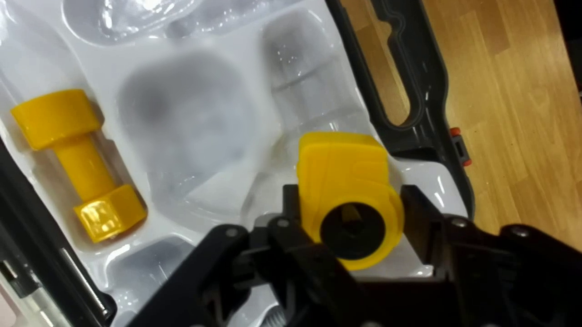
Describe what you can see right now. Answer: A black gripper is holding a yellow plastic piece with a dark round hole above a white compartmented tray, where another yellow piece lies, with a wood-patterned surface to the right.
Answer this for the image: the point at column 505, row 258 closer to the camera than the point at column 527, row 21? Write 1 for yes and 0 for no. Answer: 1
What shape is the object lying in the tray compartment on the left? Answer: Like a dumbbell
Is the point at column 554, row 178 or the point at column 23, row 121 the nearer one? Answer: the point at column 23, row 121
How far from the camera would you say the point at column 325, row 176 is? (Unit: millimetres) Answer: about 157 millimeters
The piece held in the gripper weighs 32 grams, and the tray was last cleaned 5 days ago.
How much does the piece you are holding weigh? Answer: It weighs 32 grams.
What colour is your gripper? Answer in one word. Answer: Black
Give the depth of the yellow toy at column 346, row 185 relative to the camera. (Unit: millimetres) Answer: about 157 millimeters
